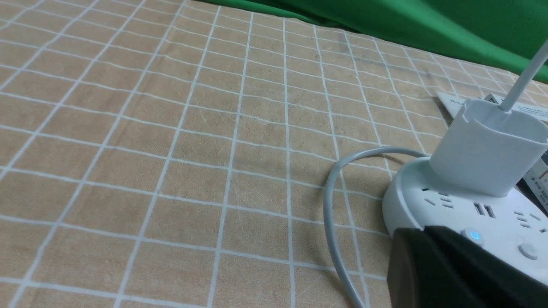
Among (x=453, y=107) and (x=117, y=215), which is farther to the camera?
(x=453, y=107)

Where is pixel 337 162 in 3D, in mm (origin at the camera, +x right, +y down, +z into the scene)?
(55, 3, 341)

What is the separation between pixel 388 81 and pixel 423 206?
26.3cm

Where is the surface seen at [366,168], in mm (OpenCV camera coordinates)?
(82, 9, 348)

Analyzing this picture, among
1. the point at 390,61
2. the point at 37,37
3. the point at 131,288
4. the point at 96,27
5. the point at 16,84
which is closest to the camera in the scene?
the point at 131,288

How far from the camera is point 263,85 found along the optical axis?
425 millimetres

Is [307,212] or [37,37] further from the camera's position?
[37,37]

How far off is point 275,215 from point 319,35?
1.209 feet

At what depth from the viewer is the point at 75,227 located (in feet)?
0.790

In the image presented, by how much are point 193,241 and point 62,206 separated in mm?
87

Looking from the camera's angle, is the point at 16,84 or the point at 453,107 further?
the point at 453,107

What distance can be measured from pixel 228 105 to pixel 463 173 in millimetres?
217

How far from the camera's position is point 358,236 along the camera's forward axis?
283 mm

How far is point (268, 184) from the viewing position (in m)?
0.307

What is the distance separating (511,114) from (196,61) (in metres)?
0.311

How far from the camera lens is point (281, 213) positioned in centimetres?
28.6

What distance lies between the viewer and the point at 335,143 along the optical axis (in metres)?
0.368

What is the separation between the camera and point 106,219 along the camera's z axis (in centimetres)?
25.0

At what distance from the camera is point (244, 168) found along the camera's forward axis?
0.314 m

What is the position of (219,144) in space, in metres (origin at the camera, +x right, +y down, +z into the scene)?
(-0.048, -0.012, 0.331)

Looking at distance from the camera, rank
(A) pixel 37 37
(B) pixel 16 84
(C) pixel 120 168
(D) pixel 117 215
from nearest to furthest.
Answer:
(D) pixel 117 215
(C) pixel 120 168
(B) pixel 16 84
(A) pixel 37 37

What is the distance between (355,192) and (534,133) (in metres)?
0.139

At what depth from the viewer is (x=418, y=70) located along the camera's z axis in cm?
54.5
